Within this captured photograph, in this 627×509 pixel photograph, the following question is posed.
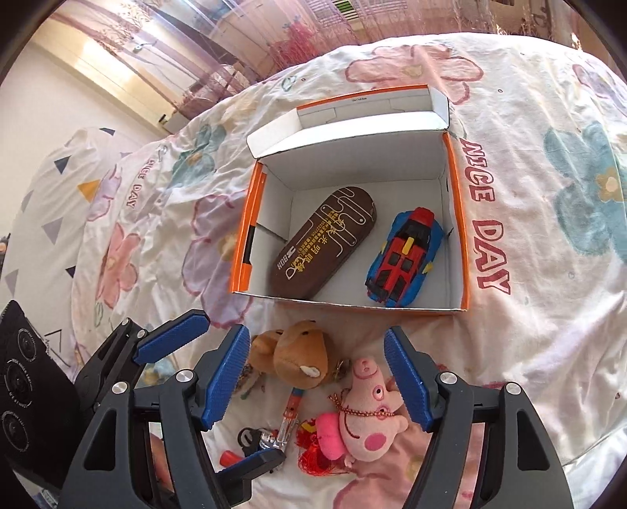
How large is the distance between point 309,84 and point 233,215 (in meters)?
0.31

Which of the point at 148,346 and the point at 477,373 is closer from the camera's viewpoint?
the point at 148,346

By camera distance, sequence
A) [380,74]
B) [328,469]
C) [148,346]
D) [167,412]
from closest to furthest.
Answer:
1. [167,412]
2. [148,346]
3. [328,469]
4. [380,74]

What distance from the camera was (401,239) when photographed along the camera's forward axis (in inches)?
9.04

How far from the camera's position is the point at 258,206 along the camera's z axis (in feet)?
0.91

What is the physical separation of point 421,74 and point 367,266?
0.35 m

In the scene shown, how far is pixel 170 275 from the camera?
1.436 ft

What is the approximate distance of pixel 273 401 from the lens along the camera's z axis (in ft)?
0.88

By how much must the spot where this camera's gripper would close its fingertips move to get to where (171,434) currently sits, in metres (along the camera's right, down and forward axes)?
(-0.042, 0.011, -0.082)

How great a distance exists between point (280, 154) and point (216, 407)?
26.1cm

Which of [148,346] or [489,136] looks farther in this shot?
[489,136]

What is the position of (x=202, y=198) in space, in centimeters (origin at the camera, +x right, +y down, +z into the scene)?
(-22.0, -13.2, 43.0)

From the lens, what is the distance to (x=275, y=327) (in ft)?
0.99

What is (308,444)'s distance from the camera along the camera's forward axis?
0.21 meters

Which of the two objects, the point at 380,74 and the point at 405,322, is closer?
the point at 405,322

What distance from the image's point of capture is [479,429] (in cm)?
15.1

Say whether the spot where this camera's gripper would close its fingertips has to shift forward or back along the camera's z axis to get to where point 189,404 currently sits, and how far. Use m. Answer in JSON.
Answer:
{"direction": "back", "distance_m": 0.066}

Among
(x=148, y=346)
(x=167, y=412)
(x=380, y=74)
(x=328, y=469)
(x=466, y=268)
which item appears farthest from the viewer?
(x=380, y=74)

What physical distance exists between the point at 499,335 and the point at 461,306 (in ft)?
0.23

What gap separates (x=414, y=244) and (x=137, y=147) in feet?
3.75

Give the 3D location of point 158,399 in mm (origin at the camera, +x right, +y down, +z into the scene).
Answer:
(-53, 46, 61)

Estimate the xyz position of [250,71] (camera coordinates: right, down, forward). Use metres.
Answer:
(-0.495, -1.519, 1.397)

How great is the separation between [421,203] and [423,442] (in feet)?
0.87

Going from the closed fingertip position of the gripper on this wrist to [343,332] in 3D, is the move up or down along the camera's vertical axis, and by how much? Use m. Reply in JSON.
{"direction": "down", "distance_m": 0.038}

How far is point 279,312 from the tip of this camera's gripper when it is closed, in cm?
18.6

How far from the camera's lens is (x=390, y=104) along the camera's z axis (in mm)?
302

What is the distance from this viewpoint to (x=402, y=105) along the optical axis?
295 millimetres
